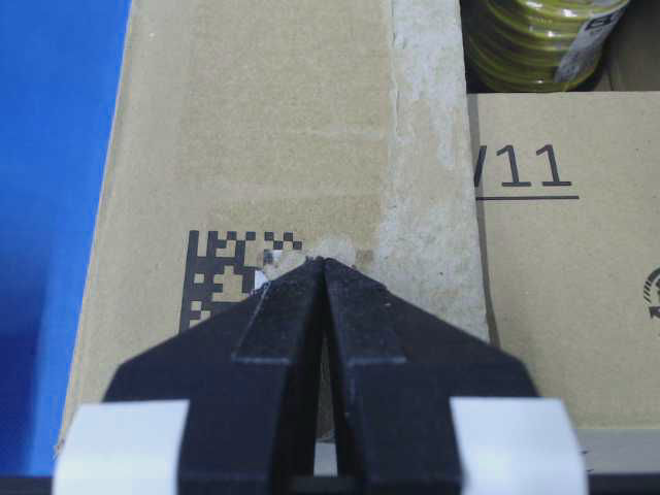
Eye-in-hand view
The spot at pixel [216, 130] is how far from the camera (centimetres)? Round it.
Answer: roughly 21cm
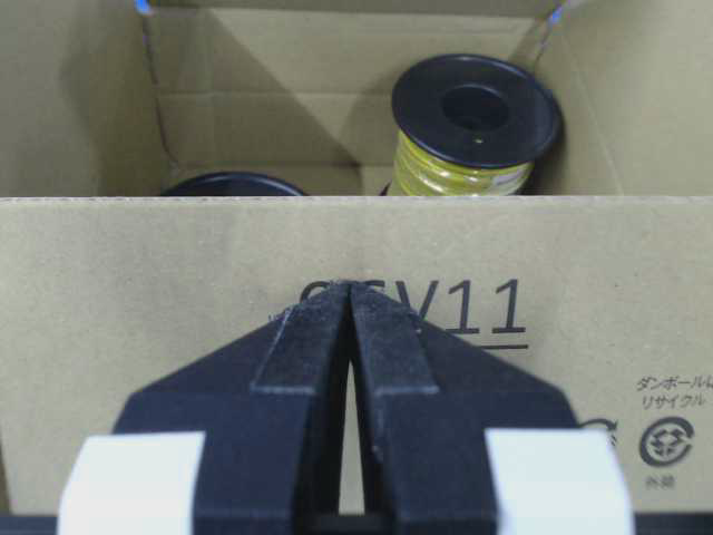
The spot at pixel [362, 337] is how far from the camera (centimetres)? Round it.
Answer: roughly 12cm
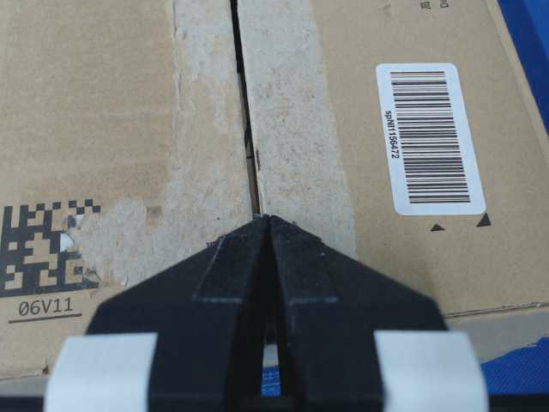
The spot at pixel [58, 82] is how far from the camera (centimetres)? Round it.
Answer: roughly 21cm
